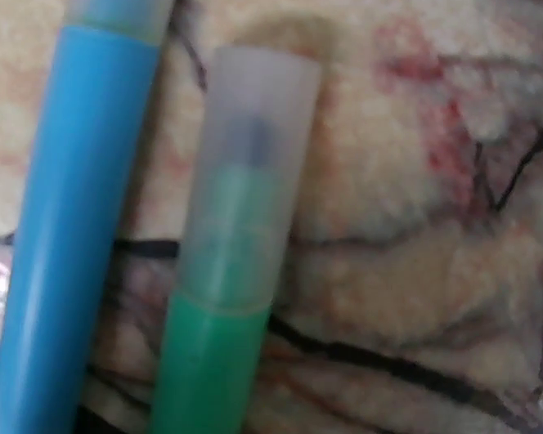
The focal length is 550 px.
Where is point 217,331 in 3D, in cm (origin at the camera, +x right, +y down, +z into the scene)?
(-0.7, 1.6, 7.7)

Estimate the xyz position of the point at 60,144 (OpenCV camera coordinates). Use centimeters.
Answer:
(-2.9, -1.0, 7.1)

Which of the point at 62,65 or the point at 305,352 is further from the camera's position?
the point at 305,352

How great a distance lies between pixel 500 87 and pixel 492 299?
0.036m

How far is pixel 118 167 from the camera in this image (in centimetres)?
7.6

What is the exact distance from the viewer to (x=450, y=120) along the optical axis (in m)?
0.083

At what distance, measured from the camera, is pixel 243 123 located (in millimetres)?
76

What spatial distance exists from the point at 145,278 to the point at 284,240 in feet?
0.079

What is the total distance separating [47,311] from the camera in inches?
3.02

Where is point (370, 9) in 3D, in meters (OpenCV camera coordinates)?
(0.016, -0.031, 0.079)

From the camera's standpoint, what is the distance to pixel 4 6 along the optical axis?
77 millimetres

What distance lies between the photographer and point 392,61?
81 millimetres

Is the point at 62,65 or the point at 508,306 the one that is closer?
the point at 62,65

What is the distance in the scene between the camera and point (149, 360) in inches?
3.59

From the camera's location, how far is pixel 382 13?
3.11 inches

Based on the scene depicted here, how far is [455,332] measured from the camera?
91mm

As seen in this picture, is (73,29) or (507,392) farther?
(507,392)

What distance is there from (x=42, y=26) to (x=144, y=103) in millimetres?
23

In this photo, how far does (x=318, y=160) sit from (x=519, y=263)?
0.041m

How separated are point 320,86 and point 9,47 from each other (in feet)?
0.165

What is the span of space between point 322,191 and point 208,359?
3.0 cm
